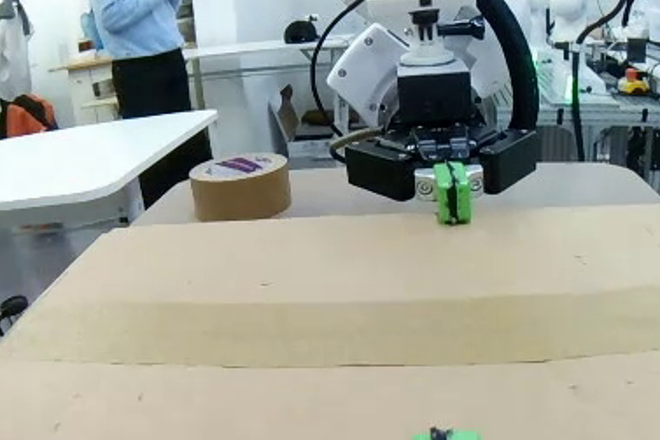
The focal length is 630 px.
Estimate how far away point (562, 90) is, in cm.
224.8
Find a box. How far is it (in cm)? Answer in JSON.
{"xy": [216, 390], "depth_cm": 20.9}
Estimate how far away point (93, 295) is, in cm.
27.7
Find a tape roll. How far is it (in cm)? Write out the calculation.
Position in the image: (235, 188)
Edge pixels: (193, 193), (289, 182)
Span in pixels = sqrt((289 - 193)^2 + (193 - 182)^2) = 97 px
Real span: about 10.6 cm
Distance = focal length * real span / span in pixels = 630 * 10.6 / 97 = 68.8 cm
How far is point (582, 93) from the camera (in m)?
2.152
